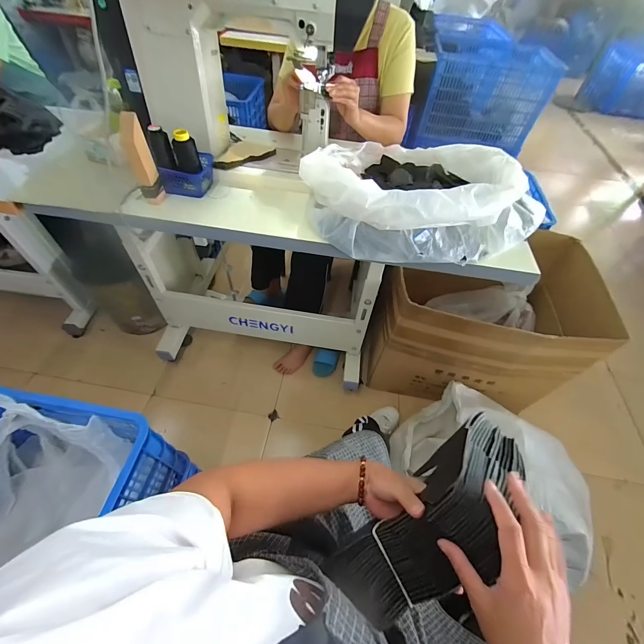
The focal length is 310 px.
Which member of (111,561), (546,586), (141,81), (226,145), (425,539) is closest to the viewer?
(111,561)

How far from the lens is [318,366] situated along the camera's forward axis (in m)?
1.334

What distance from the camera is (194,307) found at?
127.2 centimetres

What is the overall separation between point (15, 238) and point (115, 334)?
57.0 centimetres

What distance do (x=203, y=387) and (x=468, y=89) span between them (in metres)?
2.154

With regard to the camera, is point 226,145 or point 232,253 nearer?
point 226,145

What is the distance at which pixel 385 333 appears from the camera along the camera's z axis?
1067mm

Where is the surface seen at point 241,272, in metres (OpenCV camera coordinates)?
(-0.410, -0.252, 1.565)

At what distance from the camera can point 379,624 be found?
0.353 m

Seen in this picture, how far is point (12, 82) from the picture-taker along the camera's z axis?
1.070 m

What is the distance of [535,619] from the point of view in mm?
259

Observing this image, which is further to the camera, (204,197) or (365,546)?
(204,197)

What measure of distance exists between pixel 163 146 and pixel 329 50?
43.0 cm

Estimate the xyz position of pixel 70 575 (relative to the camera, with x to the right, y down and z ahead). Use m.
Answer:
(-0.126, 0.127, 0.153)

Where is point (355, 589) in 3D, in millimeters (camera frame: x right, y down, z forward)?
(40, 322, 368)

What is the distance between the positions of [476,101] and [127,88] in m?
1.902

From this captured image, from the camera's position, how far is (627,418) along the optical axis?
4.109ft

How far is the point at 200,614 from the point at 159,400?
1.235 m

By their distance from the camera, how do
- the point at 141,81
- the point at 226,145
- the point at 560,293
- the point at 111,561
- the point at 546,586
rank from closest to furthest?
the point at 111,561 < the point at 546,586 < the point at 141,81 < the point at 226,145 < the point at 560,293

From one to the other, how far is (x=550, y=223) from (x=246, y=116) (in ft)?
5.140

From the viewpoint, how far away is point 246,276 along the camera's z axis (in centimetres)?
157.4

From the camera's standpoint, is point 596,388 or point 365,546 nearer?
point 365,546

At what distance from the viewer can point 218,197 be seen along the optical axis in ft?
2.523
